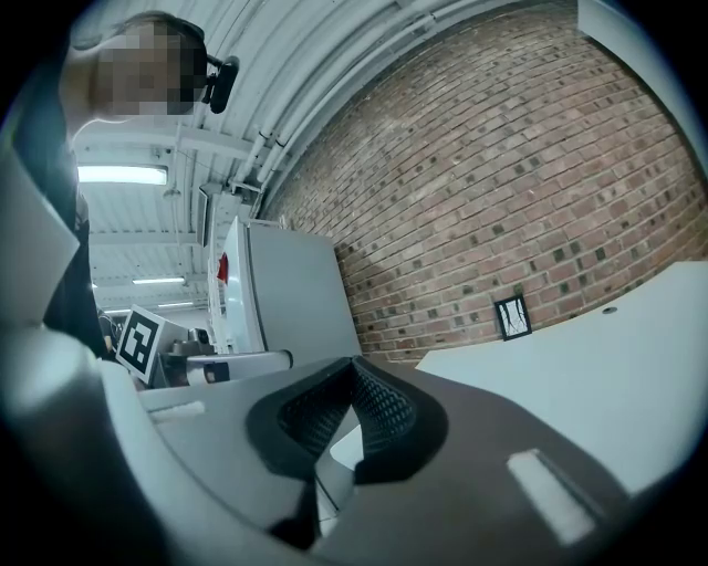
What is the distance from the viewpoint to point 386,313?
85.9cm

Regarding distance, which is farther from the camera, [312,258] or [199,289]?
[199,289]

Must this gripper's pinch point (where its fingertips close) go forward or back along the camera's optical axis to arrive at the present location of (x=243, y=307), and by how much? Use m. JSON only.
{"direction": "forward", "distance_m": 0.438}

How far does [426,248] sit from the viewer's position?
71.1 centimetres

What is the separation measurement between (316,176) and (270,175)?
0.615m

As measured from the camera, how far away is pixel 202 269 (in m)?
3.229

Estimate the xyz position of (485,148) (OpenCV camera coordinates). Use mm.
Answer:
(550, -532, 494)

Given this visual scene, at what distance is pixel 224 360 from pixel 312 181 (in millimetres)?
1442

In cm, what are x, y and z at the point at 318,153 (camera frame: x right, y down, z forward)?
(-30.9, -103.3, 121.9)

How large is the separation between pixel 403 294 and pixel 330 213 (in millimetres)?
743

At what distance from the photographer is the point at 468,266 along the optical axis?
596 mm

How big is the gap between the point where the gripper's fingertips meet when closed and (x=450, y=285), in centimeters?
67.8

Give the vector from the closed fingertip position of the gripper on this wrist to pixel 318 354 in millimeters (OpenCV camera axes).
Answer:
(-156, 304, 592)

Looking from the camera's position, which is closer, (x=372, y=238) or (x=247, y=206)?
(x=372, y=238)

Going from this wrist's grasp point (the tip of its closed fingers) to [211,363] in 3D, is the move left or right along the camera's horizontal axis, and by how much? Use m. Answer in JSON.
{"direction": "left", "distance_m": 0.128}

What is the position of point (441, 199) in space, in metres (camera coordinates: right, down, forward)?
(0.383, -0.330, 0.649)

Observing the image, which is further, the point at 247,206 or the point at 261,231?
the point at 247,206

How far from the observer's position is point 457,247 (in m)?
0.622

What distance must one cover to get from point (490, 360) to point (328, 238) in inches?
38.60

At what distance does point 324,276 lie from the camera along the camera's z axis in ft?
2.909

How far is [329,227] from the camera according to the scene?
1137mm

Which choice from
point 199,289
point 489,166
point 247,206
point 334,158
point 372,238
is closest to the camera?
point 489,166

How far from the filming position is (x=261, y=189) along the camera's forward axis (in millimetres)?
1570

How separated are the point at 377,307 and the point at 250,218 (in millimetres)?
2027

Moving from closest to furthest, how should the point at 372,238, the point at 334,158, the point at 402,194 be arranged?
the point at 402,194 → the point at 372,238 → the point at 334,158

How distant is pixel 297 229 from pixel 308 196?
1.009 ft

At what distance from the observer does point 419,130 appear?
672mm
